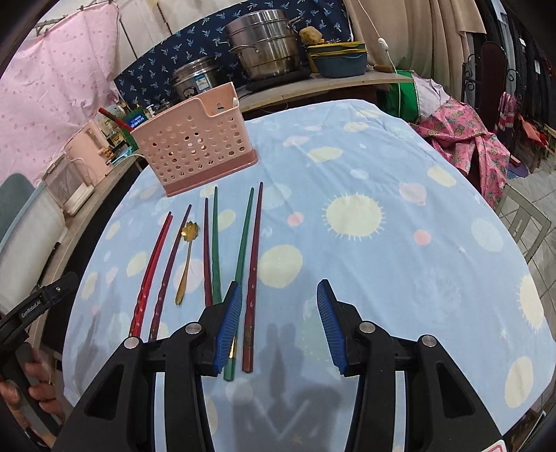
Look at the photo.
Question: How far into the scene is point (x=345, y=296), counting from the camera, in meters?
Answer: 0.166

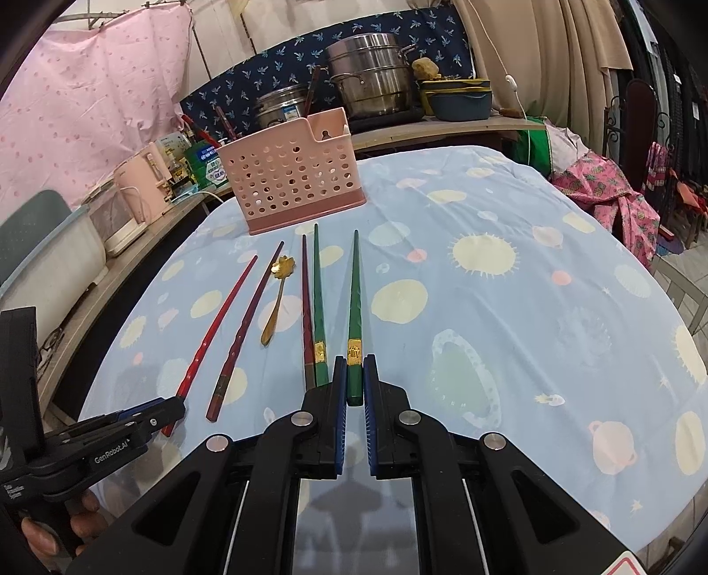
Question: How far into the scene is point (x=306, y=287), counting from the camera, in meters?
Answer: 0.257

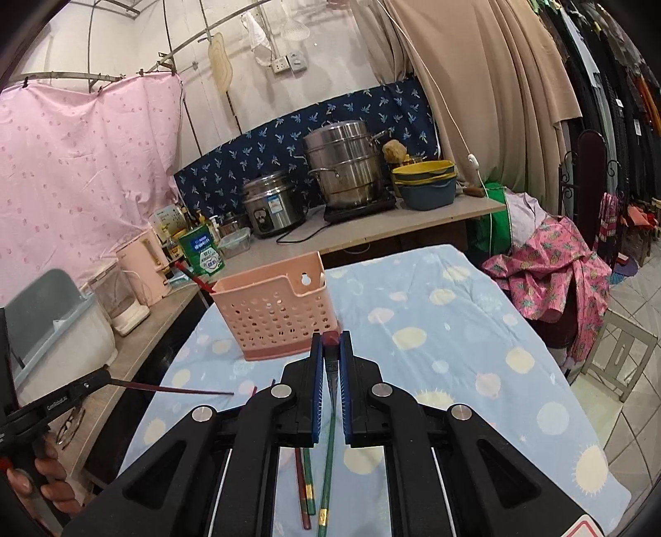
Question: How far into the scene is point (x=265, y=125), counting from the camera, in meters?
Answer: 1.092

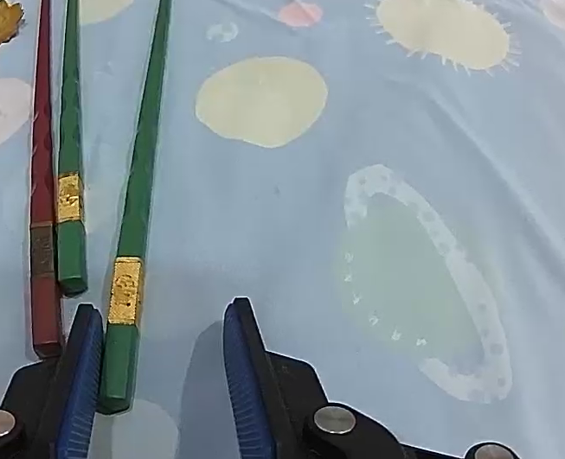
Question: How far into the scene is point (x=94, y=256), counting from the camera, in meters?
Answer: 0.138

